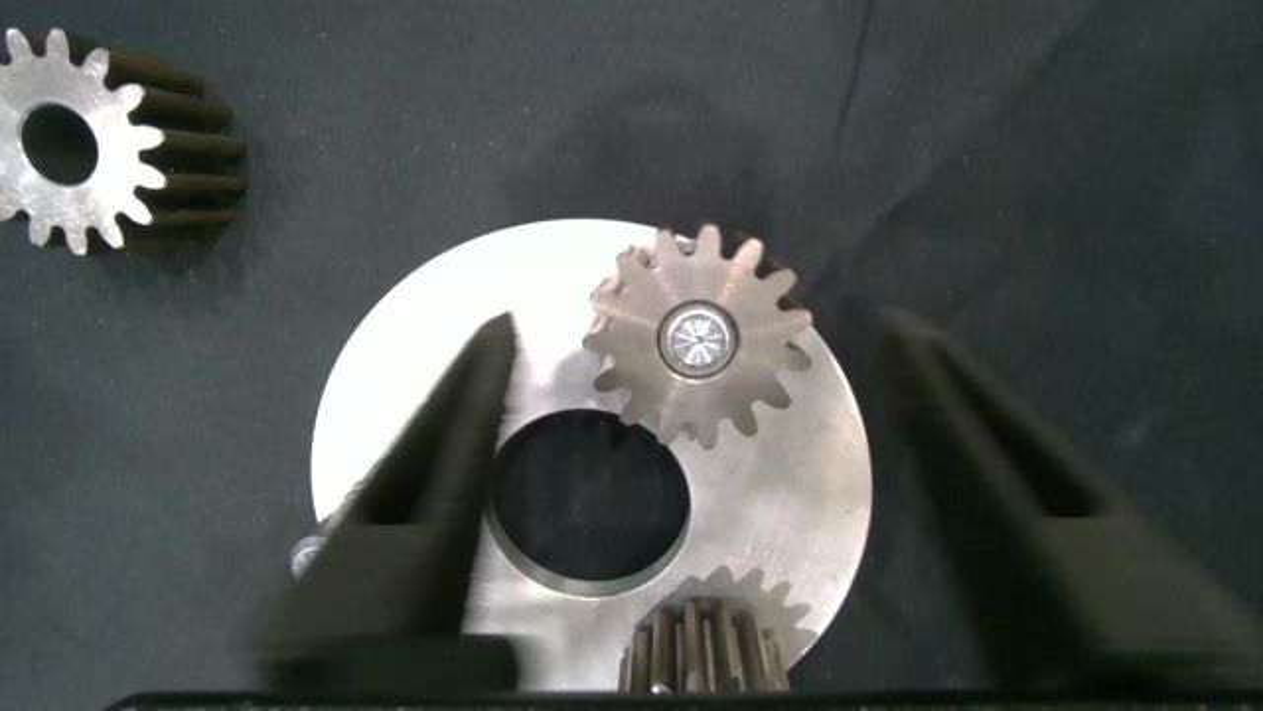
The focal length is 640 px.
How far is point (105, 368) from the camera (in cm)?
16.2
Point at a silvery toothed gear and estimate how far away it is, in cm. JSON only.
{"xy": [115, 151], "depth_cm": 12.4}
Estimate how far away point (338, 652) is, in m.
0.064
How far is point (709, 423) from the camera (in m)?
0.113
